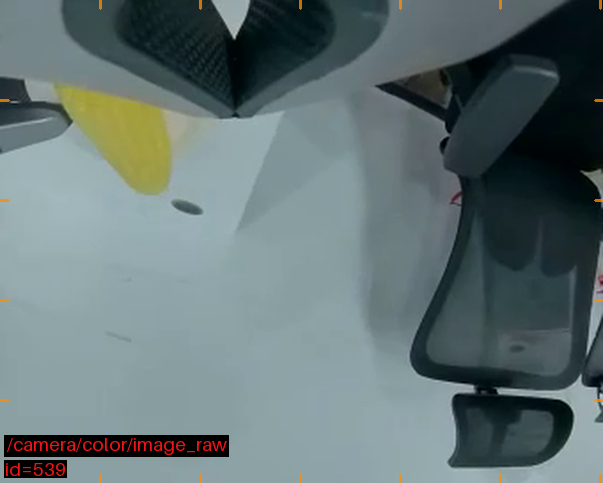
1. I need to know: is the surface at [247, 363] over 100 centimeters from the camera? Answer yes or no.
no
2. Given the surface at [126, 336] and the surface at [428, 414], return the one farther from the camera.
the surface at [428, 414]
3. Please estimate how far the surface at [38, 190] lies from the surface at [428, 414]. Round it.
131 centimeters
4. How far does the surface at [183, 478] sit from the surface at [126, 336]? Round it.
39 centimeters
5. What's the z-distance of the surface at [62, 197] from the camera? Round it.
52 centimeters
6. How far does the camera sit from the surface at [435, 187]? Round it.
92 centimeters
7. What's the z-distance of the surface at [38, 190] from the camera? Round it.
49 centimeters
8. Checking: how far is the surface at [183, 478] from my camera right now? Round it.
48 centimeters
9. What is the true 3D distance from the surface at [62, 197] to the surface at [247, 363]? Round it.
64 centimeters
